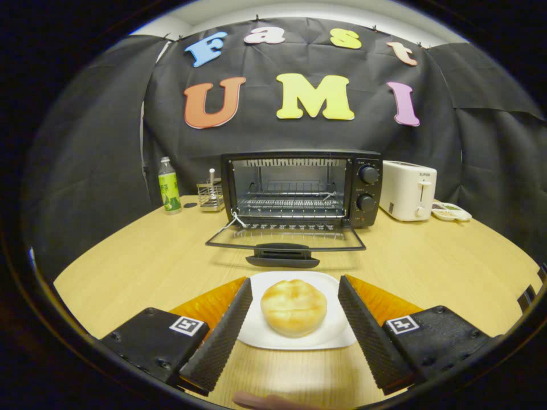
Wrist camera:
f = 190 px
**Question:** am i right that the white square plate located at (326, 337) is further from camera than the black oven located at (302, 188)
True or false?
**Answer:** False

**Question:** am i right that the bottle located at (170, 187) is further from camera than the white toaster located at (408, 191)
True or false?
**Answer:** True

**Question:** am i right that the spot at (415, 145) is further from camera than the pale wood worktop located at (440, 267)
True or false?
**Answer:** True

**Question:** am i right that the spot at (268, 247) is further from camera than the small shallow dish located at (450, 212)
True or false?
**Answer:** False

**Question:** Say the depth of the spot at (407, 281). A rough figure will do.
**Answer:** 20 cm

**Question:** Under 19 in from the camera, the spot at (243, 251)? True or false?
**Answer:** True

